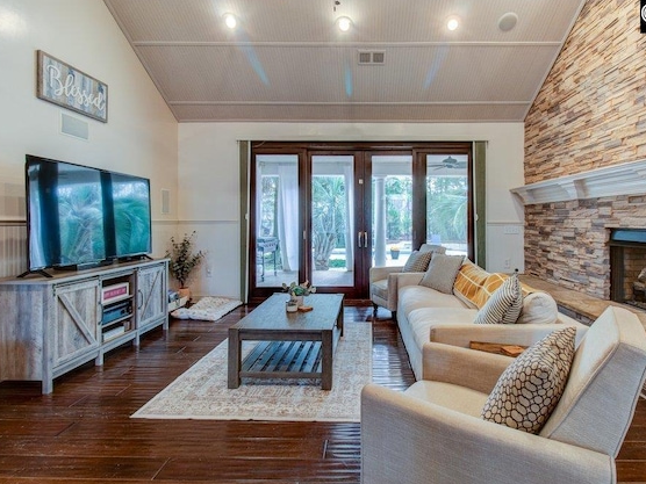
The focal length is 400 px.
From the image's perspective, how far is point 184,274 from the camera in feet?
19.1

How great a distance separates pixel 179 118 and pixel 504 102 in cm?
472

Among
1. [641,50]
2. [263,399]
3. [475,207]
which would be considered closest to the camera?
[263,399]

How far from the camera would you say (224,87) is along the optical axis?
544 cm

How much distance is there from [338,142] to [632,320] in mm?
5160

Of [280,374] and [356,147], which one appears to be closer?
[280,374]

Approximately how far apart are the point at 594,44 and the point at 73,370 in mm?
5725

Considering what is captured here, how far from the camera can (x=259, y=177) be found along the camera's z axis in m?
6.19

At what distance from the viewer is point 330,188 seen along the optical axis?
612 centimetres

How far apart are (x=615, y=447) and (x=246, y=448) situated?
1.72m

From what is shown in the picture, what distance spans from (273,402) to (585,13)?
4.91 metres

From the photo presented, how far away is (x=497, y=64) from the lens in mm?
4920

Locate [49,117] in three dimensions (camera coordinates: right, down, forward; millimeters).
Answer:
(-2377, -1081, 3542)

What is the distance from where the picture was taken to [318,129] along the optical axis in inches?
235

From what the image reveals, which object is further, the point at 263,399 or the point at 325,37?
the point at 325,37

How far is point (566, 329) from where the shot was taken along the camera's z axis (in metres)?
1.39

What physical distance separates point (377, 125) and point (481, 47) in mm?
1741

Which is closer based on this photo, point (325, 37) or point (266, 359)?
point (266, 359)

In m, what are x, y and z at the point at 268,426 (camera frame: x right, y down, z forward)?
(-0.32, 1.09, 2.35)

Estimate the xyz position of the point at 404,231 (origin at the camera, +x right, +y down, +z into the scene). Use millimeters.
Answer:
(1273, -161, 6077)

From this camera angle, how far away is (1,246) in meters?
3.09

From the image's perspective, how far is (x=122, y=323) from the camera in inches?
149

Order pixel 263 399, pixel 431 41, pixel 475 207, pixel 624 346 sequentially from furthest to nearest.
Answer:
pixel 475 207
pixel 431 41
pixel 263 399
pixel 624 346
